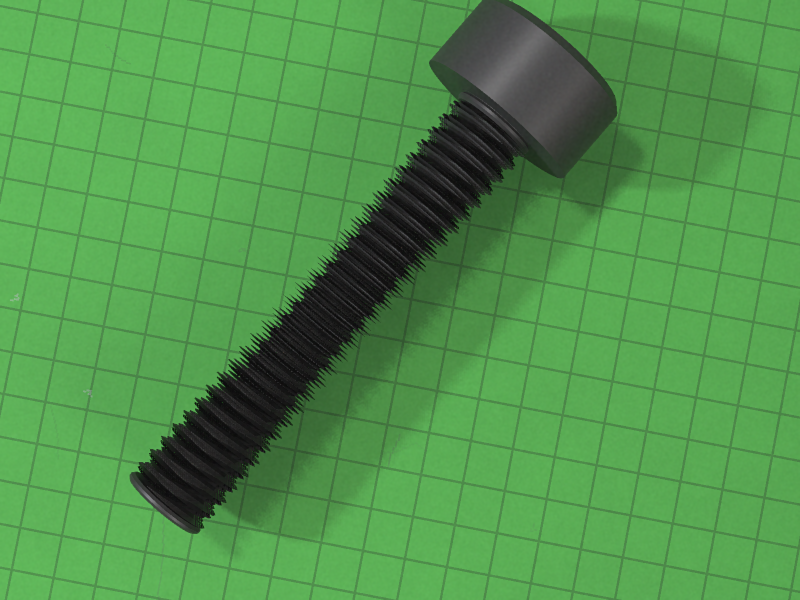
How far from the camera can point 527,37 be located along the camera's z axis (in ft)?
1.145

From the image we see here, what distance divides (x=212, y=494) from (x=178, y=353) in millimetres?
39

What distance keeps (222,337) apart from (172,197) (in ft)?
0.110

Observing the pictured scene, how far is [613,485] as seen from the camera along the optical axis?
15.06 inches

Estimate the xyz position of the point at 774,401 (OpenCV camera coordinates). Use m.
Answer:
(0.084, 0.023, 0.383)

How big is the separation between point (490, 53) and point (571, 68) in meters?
0.017

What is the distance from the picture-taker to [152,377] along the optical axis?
38.4 cm

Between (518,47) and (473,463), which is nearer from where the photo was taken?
(518,47)

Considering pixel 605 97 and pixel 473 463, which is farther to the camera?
pixel 473 463

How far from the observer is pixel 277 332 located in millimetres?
362

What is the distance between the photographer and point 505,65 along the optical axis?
349 mm

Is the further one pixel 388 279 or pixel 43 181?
pixel 43 181

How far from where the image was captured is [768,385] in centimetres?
38.3

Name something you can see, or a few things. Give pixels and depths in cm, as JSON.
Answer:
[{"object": "bolt", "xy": [489, 125], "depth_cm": 35.8}]

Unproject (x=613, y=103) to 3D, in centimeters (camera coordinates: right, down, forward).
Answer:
(4.4, -4.1, 35.8)

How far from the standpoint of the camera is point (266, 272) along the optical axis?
38.5 cm

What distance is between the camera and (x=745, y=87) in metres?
0.386
